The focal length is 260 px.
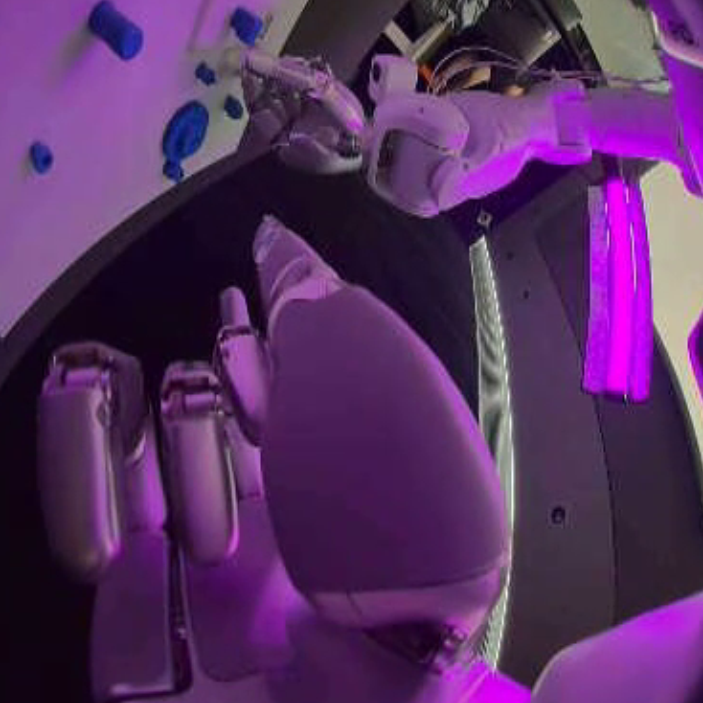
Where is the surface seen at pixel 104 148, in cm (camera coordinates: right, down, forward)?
(-18.9, -12.9, 11.4)

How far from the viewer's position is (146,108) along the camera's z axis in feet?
0.43

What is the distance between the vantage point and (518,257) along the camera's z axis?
2.20 metres

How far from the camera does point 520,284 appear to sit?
2.02m

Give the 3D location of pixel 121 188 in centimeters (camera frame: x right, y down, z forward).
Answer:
(-22.1, -12.9, 16.4)

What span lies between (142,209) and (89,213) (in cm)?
9.5

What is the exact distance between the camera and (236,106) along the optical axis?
235 mm

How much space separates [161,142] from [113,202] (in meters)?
0.07

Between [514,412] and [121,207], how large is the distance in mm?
1910

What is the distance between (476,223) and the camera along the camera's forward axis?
279.3 cm

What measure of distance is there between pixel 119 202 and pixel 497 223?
11.209ft

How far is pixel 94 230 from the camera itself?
0.16 m

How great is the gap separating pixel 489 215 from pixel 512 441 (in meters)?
2.24

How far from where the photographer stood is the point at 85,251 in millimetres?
161

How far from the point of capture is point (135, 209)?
0.21 metres

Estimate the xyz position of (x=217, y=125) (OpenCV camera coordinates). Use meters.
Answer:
(-0.165, -0.237, 0.251)

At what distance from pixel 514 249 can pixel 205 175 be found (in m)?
2.81

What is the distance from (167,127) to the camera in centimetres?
17.1
